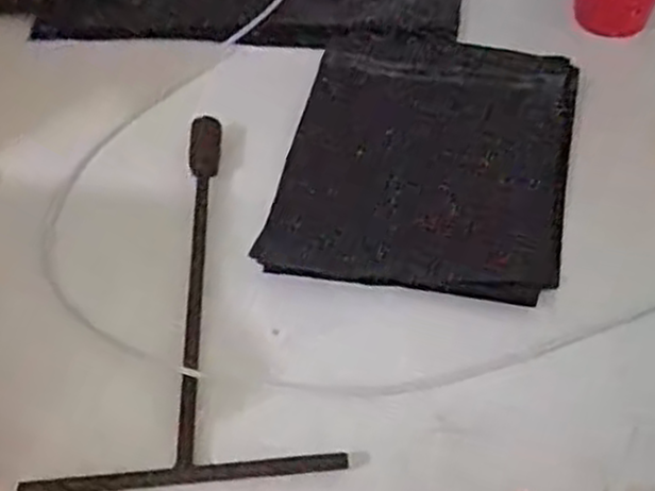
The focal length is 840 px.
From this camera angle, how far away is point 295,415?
49.6 centimetres

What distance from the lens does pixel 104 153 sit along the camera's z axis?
654mm

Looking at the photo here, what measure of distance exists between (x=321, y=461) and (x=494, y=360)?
12.2cm

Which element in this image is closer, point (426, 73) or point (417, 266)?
point (417, 266)

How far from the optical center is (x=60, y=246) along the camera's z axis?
0.597 meters

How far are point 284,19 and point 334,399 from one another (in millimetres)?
383

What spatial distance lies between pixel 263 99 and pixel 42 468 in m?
0.329

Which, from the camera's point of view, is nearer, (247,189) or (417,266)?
(417,266)

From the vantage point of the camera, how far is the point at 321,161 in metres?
0.626

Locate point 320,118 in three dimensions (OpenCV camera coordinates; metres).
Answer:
(-0.005, -0.099, 0.653)

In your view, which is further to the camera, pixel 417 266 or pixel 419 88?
pixel 419 88

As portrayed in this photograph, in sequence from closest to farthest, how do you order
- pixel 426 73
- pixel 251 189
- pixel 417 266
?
pixel 417 266, pixel 251 189, pixel 426 73

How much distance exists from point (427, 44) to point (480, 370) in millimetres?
323

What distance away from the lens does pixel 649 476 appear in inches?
17.66

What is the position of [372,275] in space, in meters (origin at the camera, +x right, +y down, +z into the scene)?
(0.030, 0.020, 0.555)

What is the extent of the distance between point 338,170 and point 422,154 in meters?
0.063

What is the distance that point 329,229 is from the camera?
1.912 feet

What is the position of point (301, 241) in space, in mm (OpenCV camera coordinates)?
(-18, -3, 575)

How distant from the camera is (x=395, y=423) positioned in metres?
0.488

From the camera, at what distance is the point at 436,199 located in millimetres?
587

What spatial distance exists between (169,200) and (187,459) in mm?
209

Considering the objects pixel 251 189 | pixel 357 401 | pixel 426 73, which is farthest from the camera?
pixel 426 73

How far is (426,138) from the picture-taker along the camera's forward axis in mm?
622
